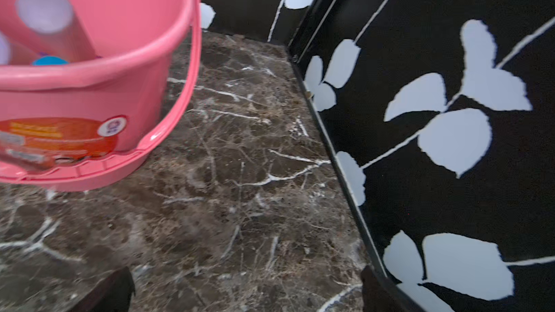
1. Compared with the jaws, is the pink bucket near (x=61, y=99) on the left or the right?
Left for the pink bucket near (x=61, y=99).
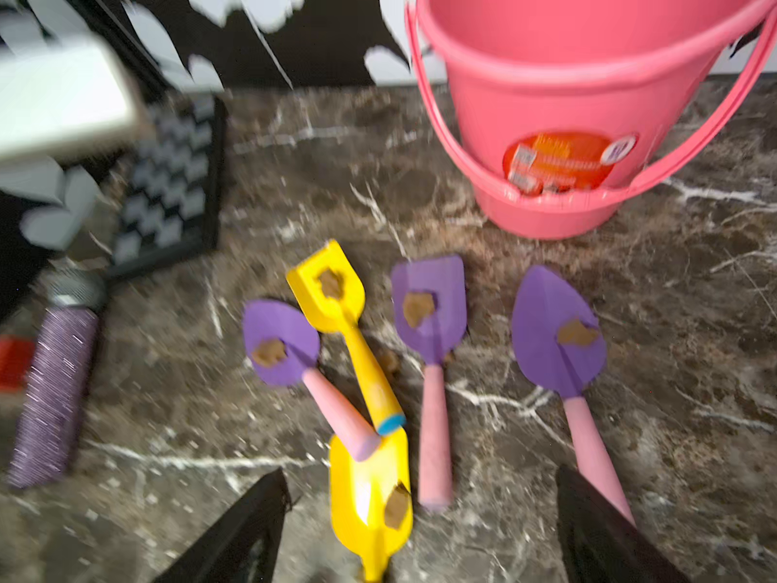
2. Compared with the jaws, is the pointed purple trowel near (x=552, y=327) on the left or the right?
Right for the pointed purple trowel near (x=552, y=327).
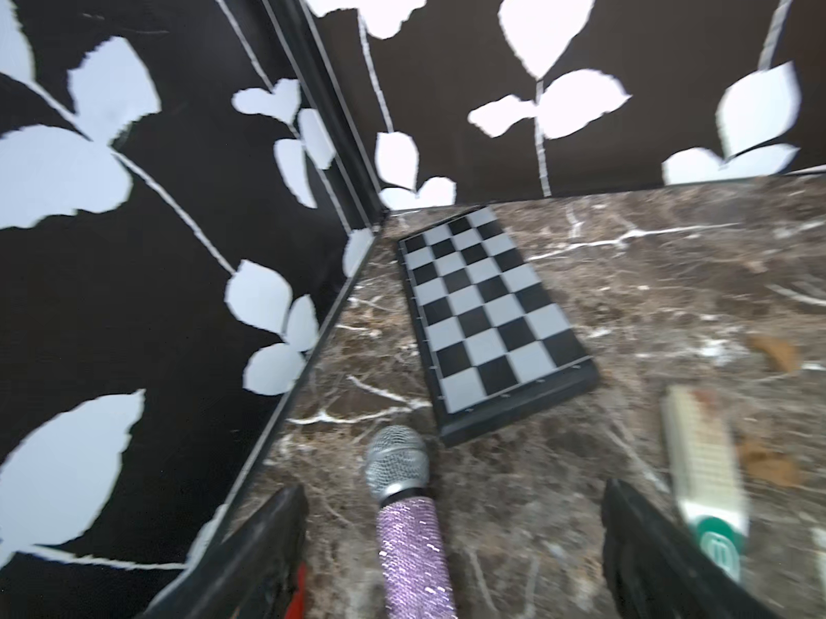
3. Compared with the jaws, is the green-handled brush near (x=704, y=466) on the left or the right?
Right for the green-handled brush near (x=704, y=466).
